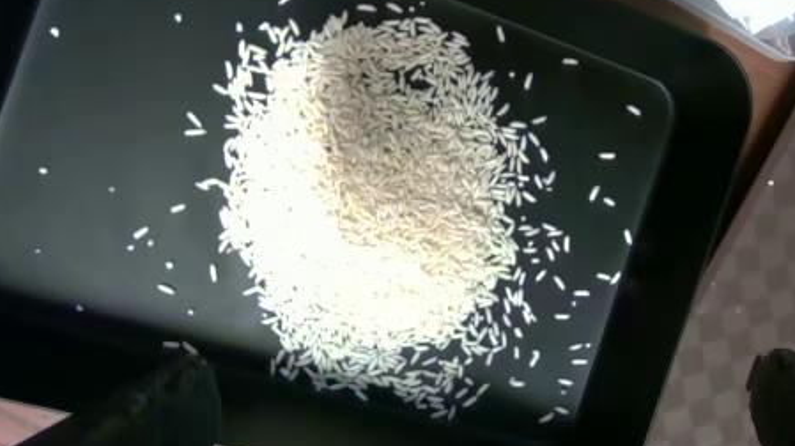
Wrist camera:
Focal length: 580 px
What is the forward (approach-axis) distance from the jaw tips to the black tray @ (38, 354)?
8.2 cm.

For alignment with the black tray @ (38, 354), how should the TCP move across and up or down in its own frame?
Left 15.6 cm; down 7.2 cm.

